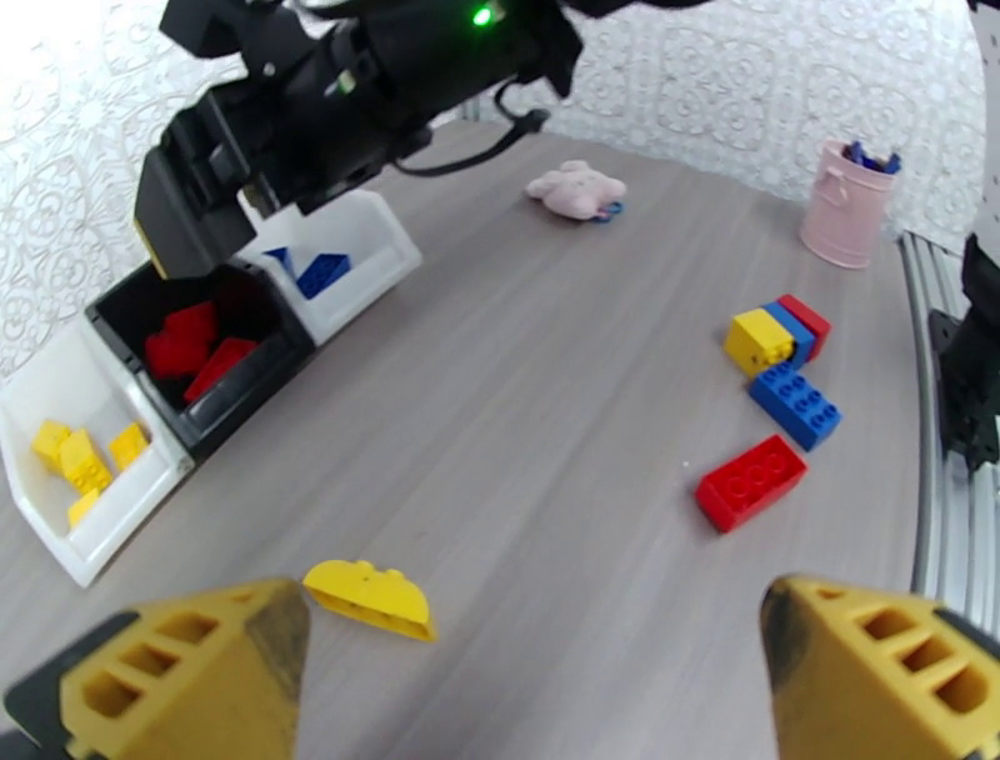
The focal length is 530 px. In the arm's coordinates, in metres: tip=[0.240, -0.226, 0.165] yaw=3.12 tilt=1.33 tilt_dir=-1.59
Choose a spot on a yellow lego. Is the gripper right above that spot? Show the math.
Yellow lego: at (369, 599)
Going straight down, the gripper lands at: (531, 727)
Offset right in the image: about -0.073 m
Offset up in the image: about 0.053 m
Image right, in the arm's axes = (cos(yaw), sin(yaw)) = (cos(3.12), sin(3.12)) = (-1.000, 0.022)
Image up, in the arm's axes = (-sin(yaw), cos(yaw)) = (-0.022, -1.000)
Move = offset right * image right + offset up * image up = -0.073 * (-1.000, 0.022) + 0.053 * (-0.022, -1.000) = (0.072, -0.055) m
Target = tip + move = (0.240, -0.226) + (0.072, -0.055) = (0.312, -0.281) m
Distance to move = sqrt(0.072^2 + (-0.055)^2) = 0.091 m
Lined up (within 0.02 m)? 0.091 >= 0.02, so no
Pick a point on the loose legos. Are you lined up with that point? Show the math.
Loose legos: at (775, 401)
Going straight down, the gripper lands at: (531, 727)
Offset right in the image: about 0.167 m
Offset up in the image: about 0.188 m
Image right, in the arm's axes = (cos(yaw), sin(yaw)) = (cos(3.12), sin(3.12)) = (-1.000, 0.022)
Image up, in the arm's axes = (-sin(yaw), cos(yaw)) = (-0.022, -1.000)
Move = offset right * image right + offset up * image up = 0.167 * (-1.000, 0.022) + 0.188 * (-0.022, -1.000) = (-0.171, -0.184) m
Target = tip + move = (0.240, -0.226) + (-0.171, -0.184) = (0.069, -0.410) m
Distance to move = sqrt((-0.171)^2 + (-0.184)^2) = 0.251 m
Lined up (within 0.02 m)? 0.251 >= 0.02, so no
